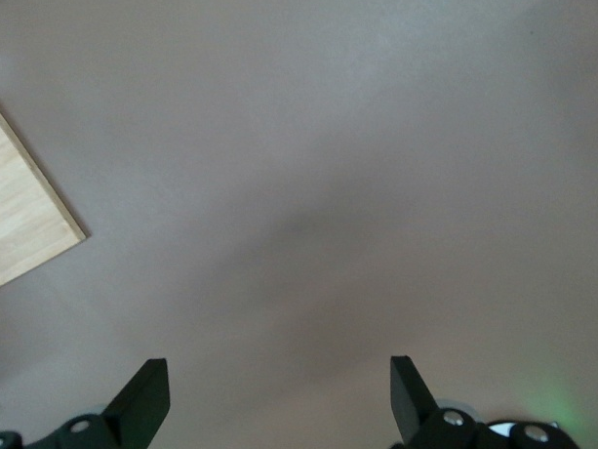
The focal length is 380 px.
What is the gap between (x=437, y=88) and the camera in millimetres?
476

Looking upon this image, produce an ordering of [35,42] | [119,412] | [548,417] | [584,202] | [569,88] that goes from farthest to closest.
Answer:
[548,417] → [35,42] → [584,202] → [569,88] → [119,412]

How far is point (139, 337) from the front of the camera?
65.1 centimetres

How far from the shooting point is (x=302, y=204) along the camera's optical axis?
54.5 centimetres

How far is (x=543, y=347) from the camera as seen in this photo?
563 mm

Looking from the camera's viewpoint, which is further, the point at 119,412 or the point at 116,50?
the point at 116,50

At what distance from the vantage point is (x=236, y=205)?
559mm

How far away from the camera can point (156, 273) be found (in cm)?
61.0

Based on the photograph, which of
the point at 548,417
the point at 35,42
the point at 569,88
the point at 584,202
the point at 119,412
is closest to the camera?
the point at 119,412

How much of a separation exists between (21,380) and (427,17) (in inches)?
35.81

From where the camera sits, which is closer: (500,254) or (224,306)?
(500,254)

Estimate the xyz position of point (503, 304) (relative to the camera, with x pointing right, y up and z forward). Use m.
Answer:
(0.304, -0.118, 0.550)

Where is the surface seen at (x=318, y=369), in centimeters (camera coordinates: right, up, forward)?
(3.2, -24.1, 62.6)

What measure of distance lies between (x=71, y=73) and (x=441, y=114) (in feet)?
1.680

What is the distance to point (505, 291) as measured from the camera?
544mm

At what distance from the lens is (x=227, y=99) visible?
20.27 inches

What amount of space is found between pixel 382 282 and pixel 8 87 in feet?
2.028

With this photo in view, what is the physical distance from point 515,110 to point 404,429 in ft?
1.545

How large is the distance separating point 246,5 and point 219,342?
1.657 feet

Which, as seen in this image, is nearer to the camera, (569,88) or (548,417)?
(569,88)

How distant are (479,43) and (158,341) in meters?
0.655

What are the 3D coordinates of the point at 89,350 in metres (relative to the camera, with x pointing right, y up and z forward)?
(-0.373, -0.225, 0.673)

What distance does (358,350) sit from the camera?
606mm
